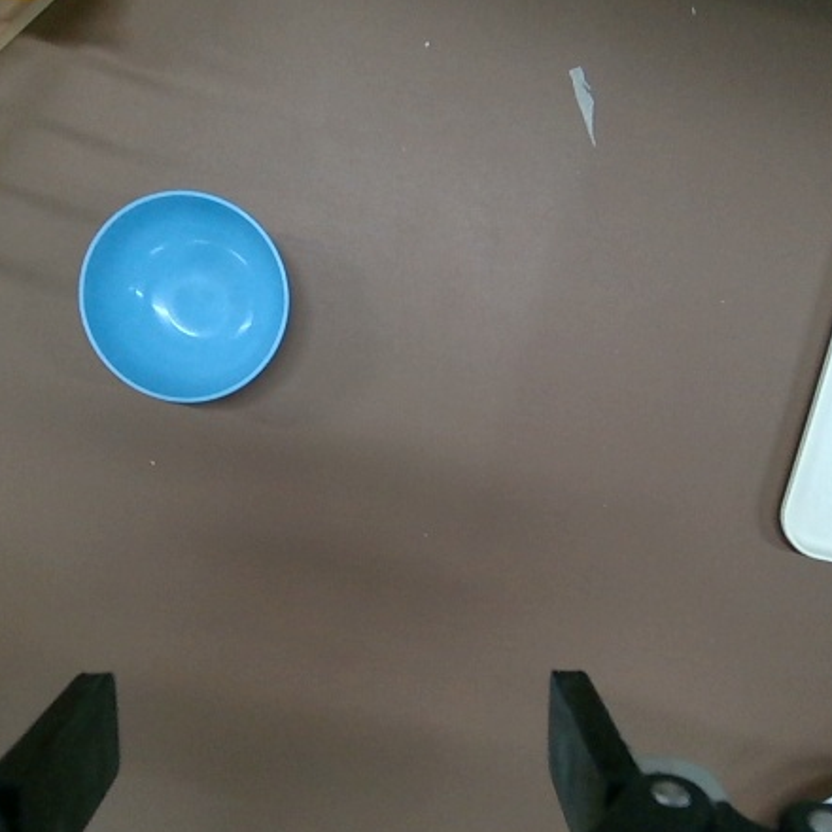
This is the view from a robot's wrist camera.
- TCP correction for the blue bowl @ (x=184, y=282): left: 13 centimeters / up: 12 centimeters
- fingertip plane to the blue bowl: 35 centimeters
